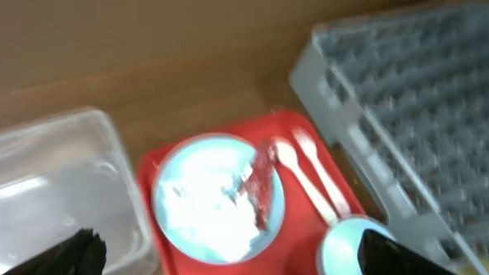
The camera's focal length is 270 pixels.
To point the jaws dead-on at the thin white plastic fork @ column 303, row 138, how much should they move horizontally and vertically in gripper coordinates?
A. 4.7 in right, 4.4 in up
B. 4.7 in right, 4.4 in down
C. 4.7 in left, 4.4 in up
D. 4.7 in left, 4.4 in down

B

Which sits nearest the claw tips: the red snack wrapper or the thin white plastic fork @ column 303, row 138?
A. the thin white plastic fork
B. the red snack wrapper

B

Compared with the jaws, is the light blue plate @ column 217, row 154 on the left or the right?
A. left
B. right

A

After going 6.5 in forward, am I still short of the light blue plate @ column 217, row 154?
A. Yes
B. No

A

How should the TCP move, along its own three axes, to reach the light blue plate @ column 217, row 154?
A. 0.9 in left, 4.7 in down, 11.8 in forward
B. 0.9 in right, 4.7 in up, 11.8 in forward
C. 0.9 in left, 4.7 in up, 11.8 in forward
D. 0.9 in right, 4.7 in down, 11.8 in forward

A

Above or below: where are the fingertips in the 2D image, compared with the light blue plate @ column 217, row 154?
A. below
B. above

A

